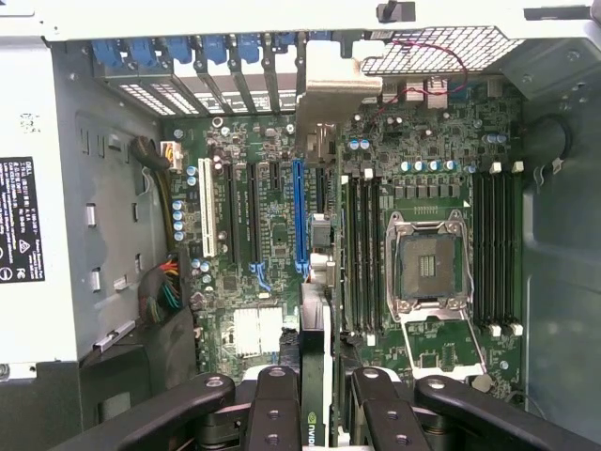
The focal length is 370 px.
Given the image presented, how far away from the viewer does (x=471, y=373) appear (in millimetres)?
301

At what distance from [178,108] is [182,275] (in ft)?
0.458

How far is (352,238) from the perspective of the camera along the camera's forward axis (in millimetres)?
337

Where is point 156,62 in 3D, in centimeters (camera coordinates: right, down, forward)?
(-8.5, -9.9, 21.7)

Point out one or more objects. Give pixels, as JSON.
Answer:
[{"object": "gpu", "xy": [315, 324]}]

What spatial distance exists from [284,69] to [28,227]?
0.168m

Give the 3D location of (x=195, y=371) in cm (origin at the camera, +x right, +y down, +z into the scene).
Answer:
(-9.1, 12.4, 32.2)

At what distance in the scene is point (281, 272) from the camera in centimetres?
34.0

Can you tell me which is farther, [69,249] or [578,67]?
[578,67]

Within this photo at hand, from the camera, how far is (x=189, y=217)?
1.090 feet

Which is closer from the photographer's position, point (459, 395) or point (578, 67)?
point (459, 395)

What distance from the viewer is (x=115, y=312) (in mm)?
237

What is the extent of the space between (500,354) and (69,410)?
351mm

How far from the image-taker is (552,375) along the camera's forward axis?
31.0 cm

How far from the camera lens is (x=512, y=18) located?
19.7 centimetres

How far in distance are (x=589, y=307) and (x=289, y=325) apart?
9.28 inches

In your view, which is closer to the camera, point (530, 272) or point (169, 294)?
point (169, 294)

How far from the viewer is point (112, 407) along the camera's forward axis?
209 mm
